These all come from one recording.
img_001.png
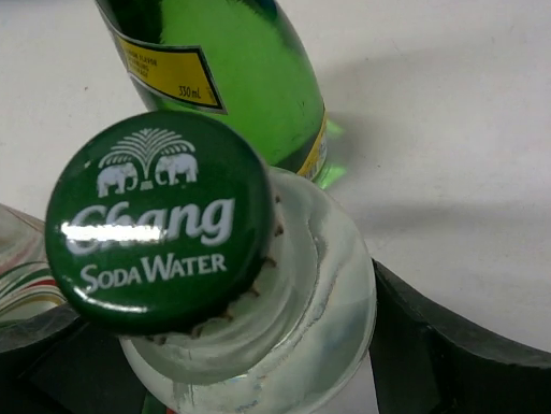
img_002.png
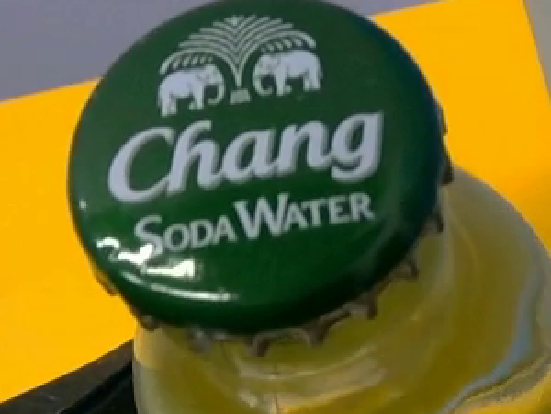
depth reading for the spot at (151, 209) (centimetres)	7.2
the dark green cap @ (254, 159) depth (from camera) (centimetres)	7.1
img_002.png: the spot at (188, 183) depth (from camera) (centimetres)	7.2
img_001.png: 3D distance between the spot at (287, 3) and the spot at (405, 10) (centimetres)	7.6
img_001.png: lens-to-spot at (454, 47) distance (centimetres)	22.8
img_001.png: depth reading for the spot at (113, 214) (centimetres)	6.4
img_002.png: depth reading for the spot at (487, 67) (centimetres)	24.0
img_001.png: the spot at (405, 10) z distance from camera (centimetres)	24.6
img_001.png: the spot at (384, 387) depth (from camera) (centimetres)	11.3
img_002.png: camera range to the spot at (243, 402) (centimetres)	8.4
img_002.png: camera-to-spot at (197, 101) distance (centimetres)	7.5
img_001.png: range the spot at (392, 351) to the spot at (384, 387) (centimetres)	1.4
